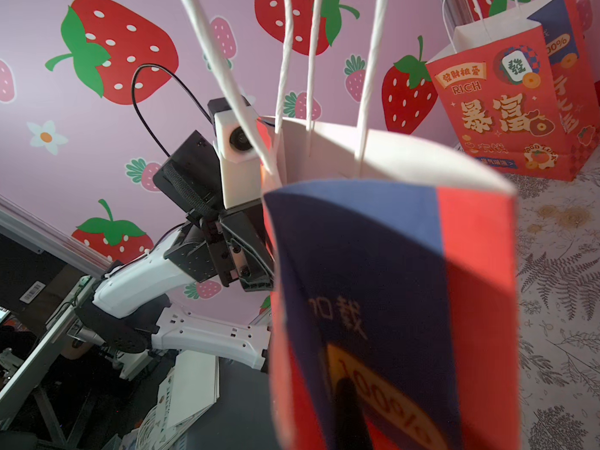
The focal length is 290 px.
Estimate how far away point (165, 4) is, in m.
0.550
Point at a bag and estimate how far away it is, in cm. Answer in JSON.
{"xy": [512, 76], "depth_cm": 46.5}
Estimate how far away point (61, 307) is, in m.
0.765
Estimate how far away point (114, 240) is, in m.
0.696
